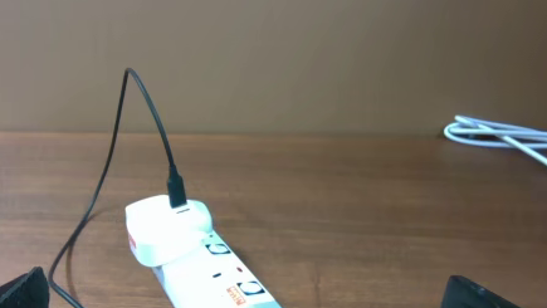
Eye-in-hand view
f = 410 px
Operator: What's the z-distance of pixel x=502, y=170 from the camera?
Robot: Somewhere near 57.4 centimetres.
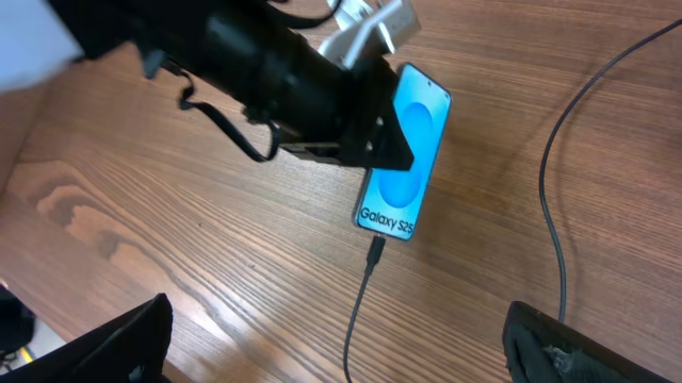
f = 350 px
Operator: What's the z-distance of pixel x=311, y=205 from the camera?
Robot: Somewhere near 41.7 centimetres.
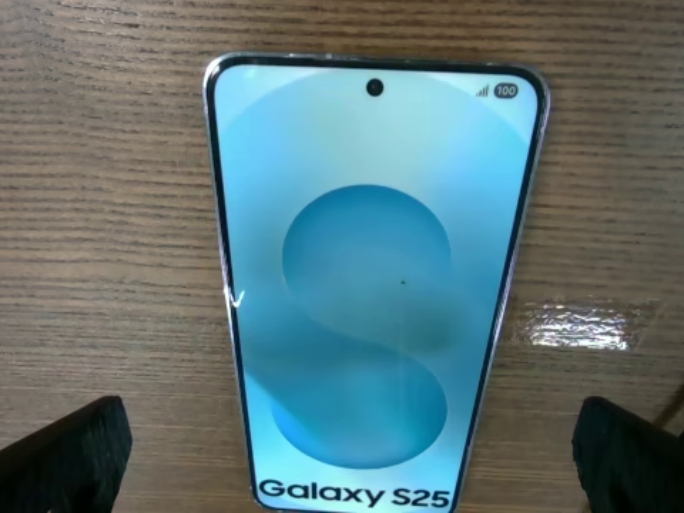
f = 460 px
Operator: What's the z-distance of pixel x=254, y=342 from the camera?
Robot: Somewhere near 12.5 centimetres.
